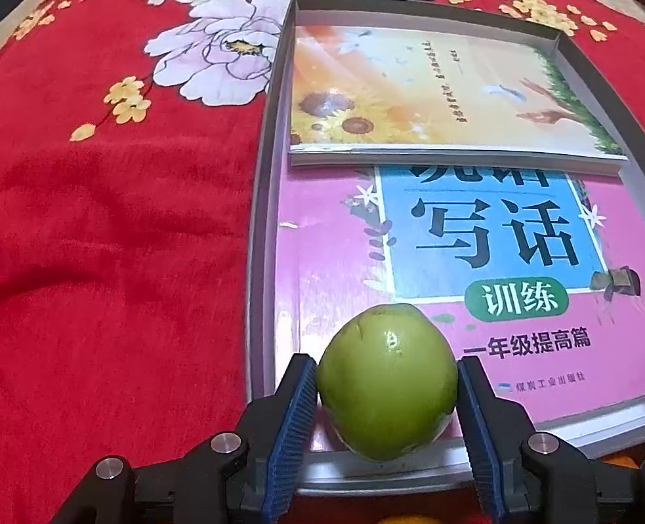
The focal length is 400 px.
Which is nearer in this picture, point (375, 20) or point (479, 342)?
point (479, 342)

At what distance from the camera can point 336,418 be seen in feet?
0.343

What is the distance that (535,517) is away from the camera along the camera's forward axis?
2.20 inches

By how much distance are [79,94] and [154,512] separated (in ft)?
0.868

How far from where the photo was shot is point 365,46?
0.248 meters

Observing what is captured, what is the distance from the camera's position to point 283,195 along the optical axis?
18.9 cm

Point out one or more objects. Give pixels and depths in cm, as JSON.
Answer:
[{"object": "grey tray", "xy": [262, 206], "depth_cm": 15.7}, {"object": "green apple", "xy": [388, 380], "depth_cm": 9.6}, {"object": "red floral blanket", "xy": [57, 233], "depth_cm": 18.1}]

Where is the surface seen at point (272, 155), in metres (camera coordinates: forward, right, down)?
(0.183, -0.024, -0.049)

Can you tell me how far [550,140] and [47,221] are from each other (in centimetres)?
28.6

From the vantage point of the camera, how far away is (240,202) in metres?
0.187

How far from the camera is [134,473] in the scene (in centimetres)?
7.2

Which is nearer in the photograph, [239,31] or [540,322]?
[540,322]

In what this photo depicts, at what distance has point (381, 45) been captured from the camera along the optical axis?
0.819ft

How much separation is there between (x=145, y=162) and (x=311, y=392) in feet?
0.490

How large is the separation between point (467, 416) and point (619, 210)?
0.183m

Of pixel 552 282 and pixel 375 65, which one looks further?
pixel 375 65

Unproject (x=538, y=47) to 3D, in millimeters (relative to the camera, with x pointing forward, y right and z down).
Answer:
(265, 171, -180)

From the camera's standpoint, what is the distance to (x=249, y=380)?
114mm
